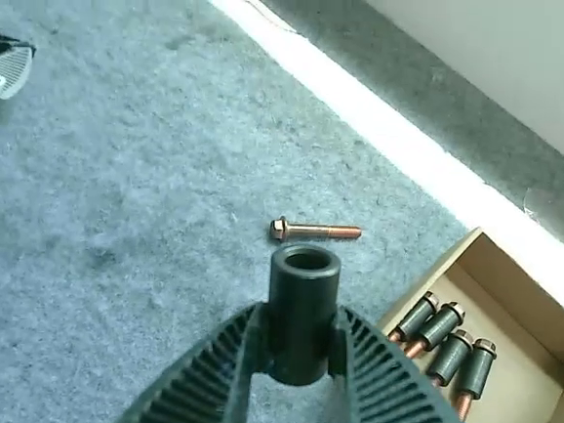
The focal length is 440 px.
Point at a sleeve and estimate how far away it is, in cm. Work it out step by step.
Location: (304, 303)
Edge pixels: (297, 384), (307, 243)
Size in the image = √((307 − 297)² + (384 − 243)²) = 141 px
Real size ≈ 4.1 cm
Depth = focal length × real size / size in the image = 440 × 4.1 / 141 = 12.8 cm
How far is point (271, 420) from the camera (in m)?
0.289
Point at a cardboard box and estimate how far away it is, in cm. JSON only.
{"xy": [545, 331], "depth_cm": 36.1}
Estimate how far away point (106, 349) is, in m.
0.281
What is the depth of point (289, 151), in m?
0.387
